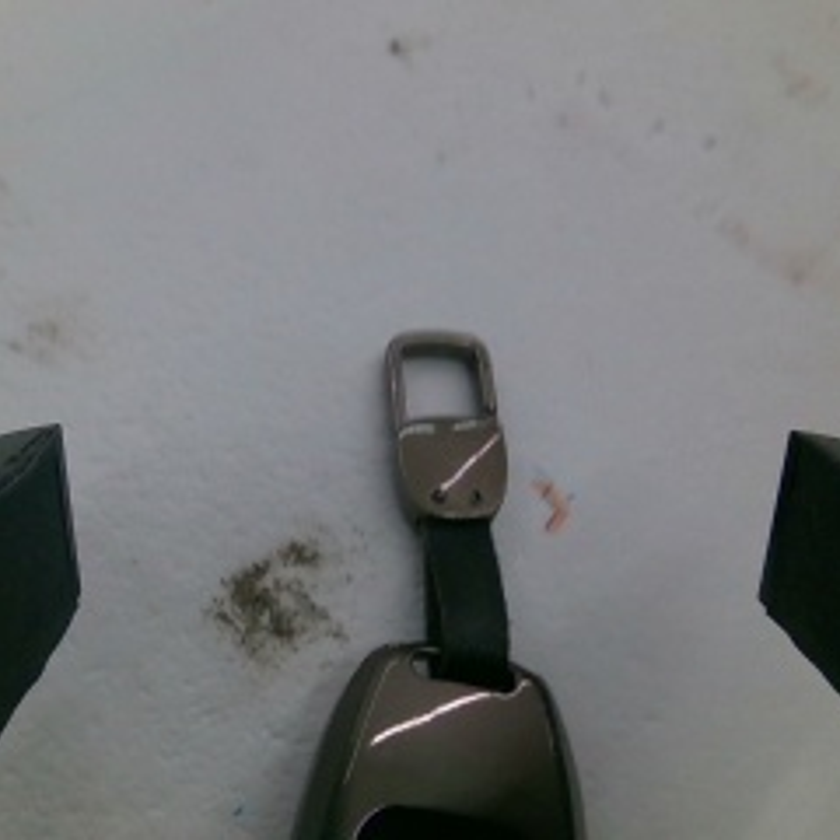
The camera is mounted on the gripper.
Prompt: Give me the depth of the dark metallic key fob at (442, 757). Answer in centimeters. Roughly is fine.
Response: About 11 centimeters from the camera.

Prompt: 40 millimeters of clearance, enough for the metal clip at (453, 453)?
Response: yes

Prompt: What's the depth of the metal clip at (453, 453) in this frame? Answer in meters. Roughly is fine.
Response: I'd estimate 0.14 meters.

